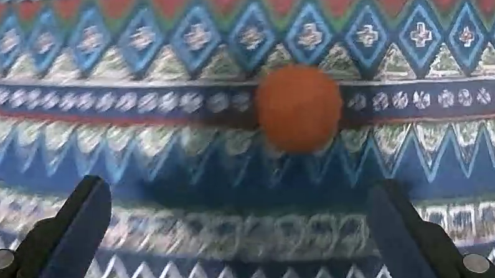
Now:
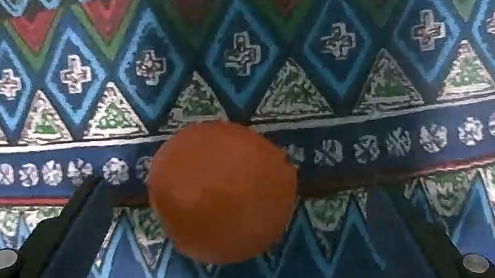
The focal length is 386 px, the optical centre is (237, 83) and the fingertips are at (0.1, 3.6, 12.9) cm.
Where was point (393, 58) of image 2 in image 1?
[399, 49]
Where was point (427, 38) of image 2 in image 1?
[420, 39]
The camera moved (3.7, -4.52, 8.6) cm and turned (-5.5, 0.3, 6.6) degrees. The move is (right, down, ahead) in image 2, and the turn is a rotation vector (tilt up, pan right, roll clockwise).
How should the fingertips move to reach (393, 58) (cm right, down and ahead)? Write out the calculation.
Same point in image 1: (399, 49)
Lens distortion: noticeable, but triangulation still works here
Without the rotation = (399, 49) rotated by (5.5, -0.3, -6.6) degrees = (392, -7)
Disparity in y = -7 - 58 = -65 px
Pixels from centre = -7 - 83 = -90 px
Depth = (focal length × move down - pixels from centre × move ahead) / disparity = (386 × (-4.52) - (-90) × 8.6) / (-65) = (-1744.72 - (-774)) / (-65) = -970.72 / (-65) = 14.9 cm
Right of the camera ≈ 6.4 cm
Down from the camera ≈ -1.0 cm
From the fingertips = (right, down, depth) - fingertips = (6.4, -1.0, 14.9) - (0.1, 3.6, 12.9) = (6.3, -4.6, 2.0) cm
Between the fingers? no
